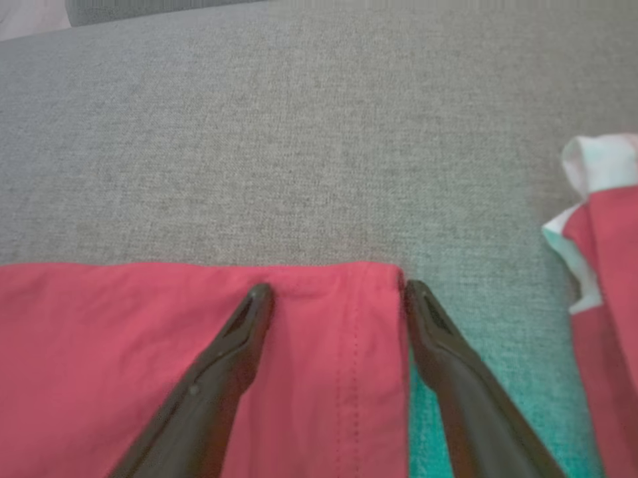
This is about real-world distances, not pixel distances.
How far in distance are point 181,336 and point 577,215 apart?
11.9 centimetres

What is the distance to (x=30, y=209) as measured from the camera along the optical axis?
13.5cm

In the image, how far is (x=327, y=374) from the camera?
0.286ft

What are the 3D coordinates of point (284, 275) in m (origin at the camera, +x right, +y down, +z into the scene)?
(-0.011, 0.012, 0.105)

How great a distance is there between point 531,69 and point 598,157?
8.1 cm

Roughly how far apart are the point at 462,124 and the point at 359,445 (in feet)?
0.382

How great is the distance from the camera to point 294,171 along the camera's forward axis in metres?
0.126

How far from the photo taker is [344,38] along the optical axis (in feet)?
0.537

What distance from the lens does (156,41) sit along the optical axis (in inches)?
7.29

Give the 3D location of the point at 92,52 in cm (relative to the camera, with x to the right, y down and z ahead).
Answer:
(-12.6, -10.4, 19.0)

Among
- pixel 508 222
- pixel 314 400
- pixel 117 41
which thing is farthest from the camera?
pixel 117 41

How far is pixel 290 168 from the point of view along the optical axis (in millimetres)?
126

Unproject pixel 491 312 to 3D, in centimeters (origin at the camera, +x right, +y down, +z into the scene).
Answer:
(5.2, 2.2, 9.4)

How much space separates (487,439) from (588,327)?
50 mm

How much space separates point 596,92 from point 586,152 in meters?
0.076

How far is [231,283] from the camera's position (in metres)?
0.106

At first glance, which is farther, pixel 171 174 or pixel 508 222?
pixel 171 174

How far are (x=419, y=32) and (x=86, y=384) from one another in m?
0.195

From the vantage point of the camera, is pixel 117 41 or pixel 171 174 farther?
pixel 117 41

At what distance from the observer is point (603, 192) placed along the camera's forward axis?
0.076 m

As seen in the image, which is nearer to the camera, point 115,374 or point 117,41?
point 115,374

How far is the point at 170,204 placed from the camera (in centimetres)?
12.6

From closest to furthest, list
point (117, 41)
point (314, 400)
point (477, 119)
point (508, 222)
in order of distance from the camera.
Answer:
point (314, 400), point (508, 222), point (477, 119), point (117, 41)
